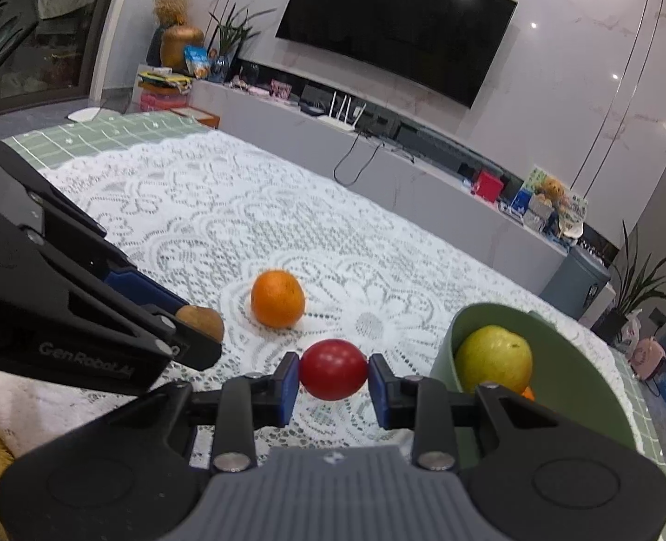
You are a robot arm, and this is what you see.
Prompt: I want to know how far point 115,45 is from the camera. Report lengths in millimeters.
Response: Close to 1837 millimeters.

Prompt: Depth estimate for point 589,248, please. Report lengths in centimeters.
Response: Estimated at 158.0 centimeters.

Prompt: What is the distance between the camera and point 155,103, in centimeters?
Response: 180.9 centimeters or so.

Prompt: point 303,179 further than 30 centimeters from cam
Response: yes

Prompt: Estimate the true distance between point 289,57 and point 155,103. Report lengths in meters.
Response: roughly 0.887 meters

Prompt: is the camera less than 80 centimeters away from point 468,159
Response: no

